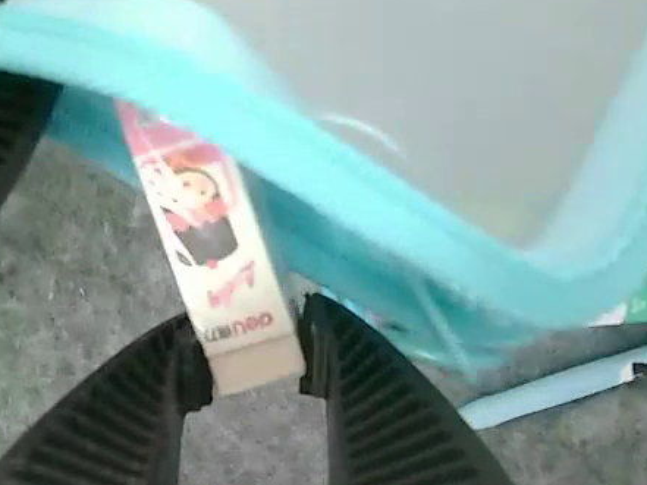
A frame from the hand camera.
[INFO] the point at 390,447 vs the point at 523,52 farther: the point at 523,52
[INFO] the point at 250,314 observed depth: 121 millimetres
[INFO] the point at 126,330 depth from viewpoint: 255 millimetres
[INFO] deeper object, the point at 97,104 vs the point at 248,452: the point at 248,452
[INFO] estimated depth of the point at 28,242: 244 millimetres
